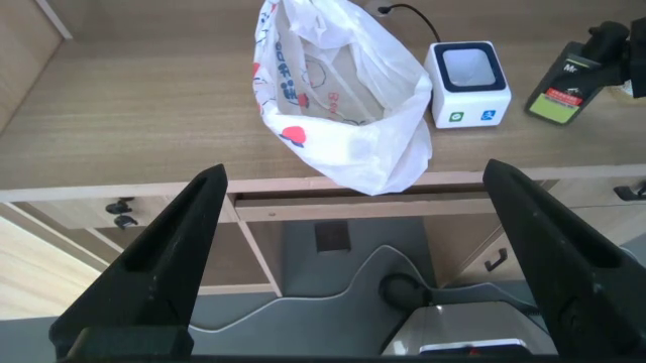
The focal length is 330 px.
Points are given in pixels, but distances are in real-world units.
The Euclidean distance from point (249, 320) to point (518, 182) measures 40.6 inches.
The Euclidean distance from point (393, 74) to point (299, 144) measures 9.3 inches.
The segment joining point (521, 334) and point (112, 187) has a length of 34.7 inches.
Point (521, 334) appears at a camera distance of 30.7 inches.
Point (249, 320) has a depth from the camera of 40.1 inches.
From the viewpoint, point (112, 187) is farther than point (518, 182) by approximately 12.7 inches.
